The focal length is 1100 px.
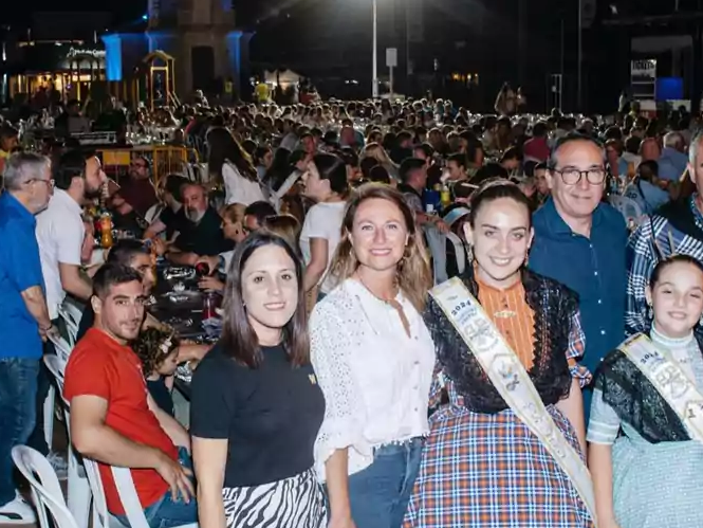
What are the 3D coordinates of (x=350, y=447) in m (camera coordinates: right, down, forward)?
(0.00, 0.53, 3.19)

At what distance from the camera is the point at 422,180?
9.25 meters

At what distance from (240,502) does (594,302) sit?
6.00 feet

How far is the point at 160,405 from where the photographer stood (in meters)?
5.49

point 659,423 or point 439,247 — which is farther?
point 439,247

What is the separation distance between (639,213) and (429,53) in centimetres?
3527

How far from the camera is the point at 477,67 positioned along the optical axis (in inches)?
1632

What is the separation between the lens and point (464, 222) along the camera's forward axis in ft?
11.7

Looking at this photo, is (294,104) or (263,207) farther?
(294,104)

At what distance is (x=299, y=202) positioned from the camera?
8.61 metres

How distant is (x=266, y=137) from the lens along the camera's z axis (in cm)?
1888

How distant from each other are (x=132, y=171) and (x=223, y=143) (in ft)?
6.88

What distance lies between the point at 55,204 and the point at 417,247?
356cm

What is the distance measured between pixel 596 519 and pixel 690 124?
1534 centimetres

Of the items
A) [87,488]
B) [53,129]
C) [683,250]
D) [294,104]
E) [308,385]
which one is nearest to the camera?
[308,385]

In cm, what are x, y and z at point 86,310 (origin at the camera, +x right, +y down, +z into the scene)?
(-133, 23, 549)

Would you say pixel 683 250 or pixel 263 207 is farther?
pixel 263 207

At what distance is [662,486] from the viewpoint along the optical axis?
3.34m

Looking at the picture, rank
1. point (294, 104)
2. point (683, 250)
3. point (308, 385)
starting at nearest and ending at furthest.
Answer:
1. point (308, 385)
2. point (683, 250)
3. point (294, 104)

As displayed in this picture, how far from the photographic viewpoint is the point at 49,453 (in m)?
6.51

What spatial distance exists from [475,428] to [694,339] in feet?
2.59

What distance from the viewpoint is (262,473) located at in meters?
3.06

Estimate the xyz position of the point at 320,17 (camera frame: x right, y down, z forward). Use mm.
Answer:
(-1691, -13577, 60319)
